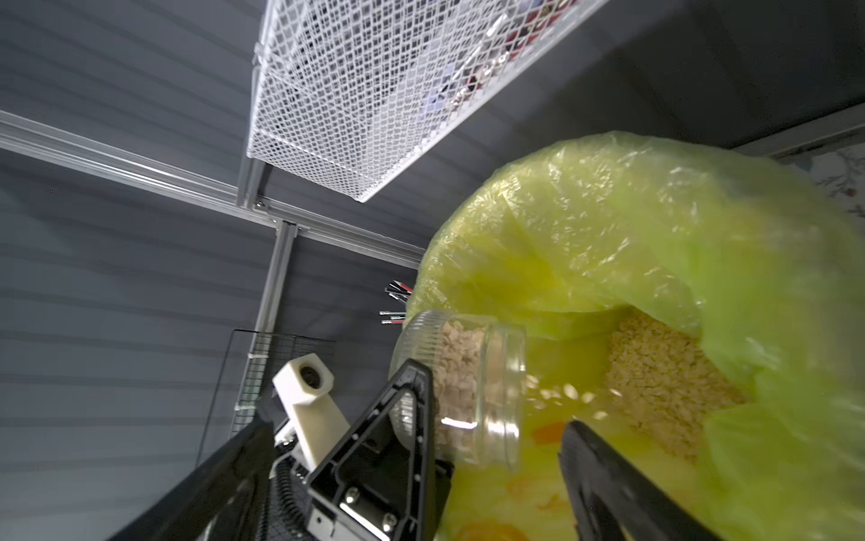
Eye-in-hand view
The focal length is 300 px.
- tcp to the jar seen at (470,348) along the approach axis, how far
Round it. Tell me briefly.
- Around 0.06m to go.
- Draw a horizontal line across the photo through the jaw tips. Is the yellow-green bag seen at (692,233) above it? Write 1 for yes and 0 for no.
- 1.
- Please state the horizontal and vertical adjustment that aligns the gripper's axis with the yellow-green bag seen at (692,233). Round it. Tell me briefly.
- You'd go 0.12m right and 0.04m up.
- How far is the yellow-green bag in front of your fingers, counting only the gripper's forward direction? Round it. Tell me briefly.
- Estimated 0.06m.
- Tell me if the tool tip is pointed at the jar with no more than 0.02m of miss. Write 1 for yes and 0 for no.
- 0
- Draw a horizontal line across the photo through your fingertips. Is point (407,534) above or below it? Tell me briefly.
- Point (407,534) appears below the fingertips in the photo.
